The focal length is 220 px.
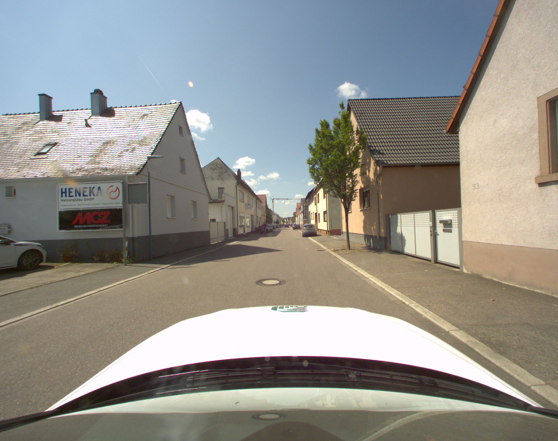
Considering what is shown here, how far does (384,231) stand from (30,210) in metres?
16.7

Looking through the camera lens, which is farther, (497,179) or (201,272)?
(201,272)

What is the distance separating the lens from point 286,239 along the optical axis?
70.3 ft

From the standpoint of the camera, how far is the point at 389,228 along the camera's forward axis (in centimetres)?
1043

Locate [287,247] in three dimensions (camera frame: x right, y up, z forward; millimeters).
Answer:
(601, -1736, 14445)

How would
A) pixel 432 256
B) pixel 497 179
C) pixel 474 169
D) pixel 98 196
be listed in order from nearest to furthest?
pixel 497 179 → pixel 474 169 → pixel 432 256 → pixel 98 196

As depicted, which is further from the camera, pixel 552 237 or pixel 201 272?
pixel 201 272

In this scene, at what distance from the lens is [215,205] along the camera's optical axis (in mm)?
23112

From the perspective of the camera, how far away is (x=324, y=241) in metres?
17.8

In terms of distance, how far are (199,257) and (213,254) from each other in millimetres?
1070

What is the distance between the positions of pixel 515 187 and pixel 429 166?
688 cm

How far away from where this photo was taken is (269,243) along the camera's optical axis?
17089mm

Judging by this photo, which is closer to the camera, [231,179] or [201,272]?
[201,272]

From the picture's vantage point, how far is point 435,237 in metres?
7.15

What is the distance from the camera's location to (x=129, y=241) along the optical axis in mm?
10079

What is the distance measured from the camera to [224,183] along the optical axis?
92.4 feet

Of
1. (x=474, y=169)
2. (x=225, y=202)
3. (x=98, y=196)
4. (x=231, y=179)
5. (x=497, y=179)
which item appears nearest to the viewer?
(x=497, y=179)

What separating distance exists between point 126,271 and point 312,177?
9631 millimetres

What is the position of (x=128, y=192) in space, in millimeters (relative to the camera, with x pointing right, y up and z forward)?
(-6124, 1144, 9270)

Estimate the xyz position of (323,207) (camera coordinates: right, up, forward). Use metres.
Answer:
(5.63, 1.57, 27.78)

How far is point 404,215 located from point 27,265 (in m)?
14.7

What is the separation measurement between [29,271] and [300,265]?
9.98 meters

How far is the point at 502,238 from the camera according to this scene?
4.80 meters
